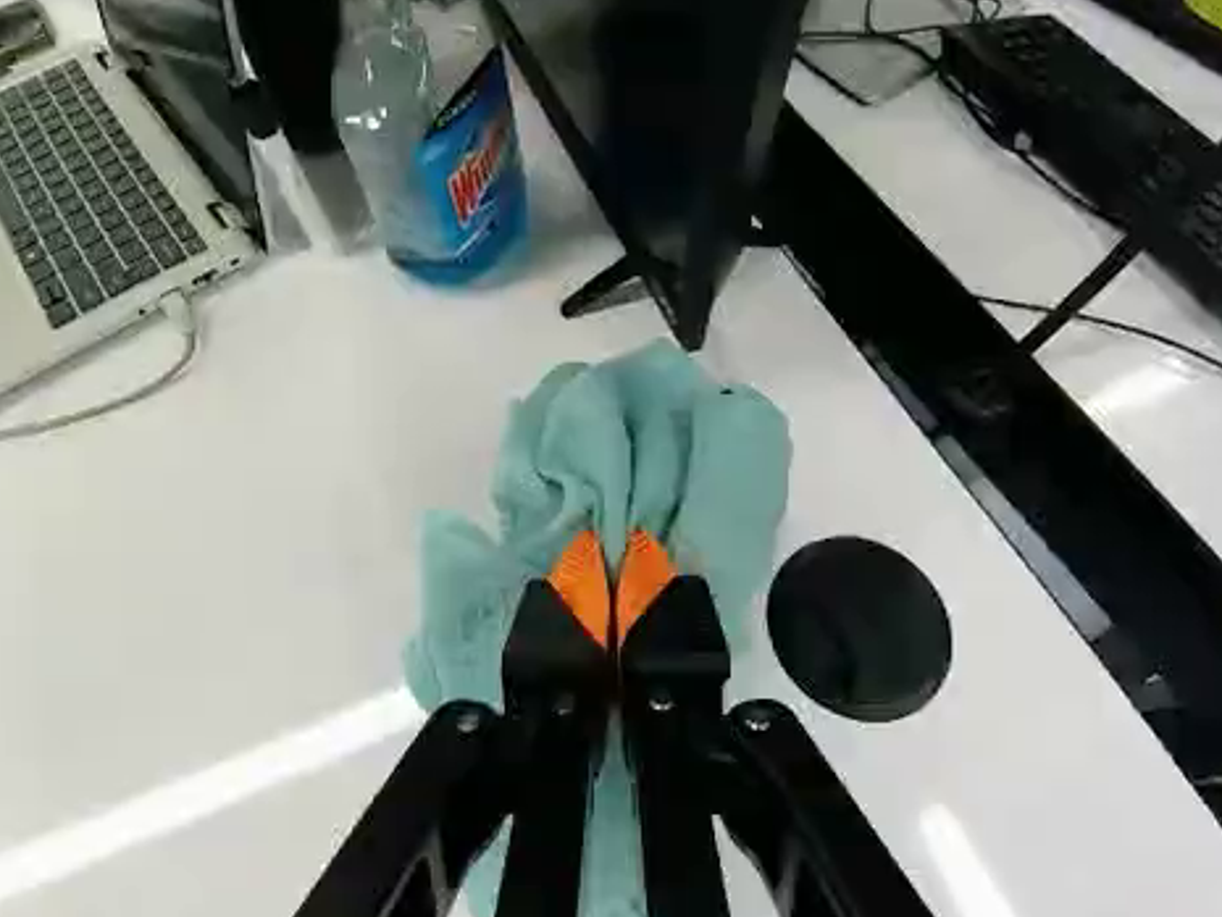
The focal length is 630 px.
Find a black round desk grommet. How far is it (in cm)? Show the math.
Pixel: (860, 629)
Edges: (823, 702), (898, 551)
Apparent size = sqrt((898 - 823)^2 + (702 - 551)^2) = 169 px
True size ≈ 8.8 cm
Depth = focal length * true size / apparent size = 630 * 8.8 / 169 = 32.8 cm
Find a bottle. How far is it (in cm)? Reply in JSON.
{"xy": [429, 143], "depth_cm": 32.4}
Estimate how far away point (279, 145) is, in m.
0.354
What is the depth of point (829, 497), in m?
0.346
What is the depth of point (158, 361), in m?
0.389
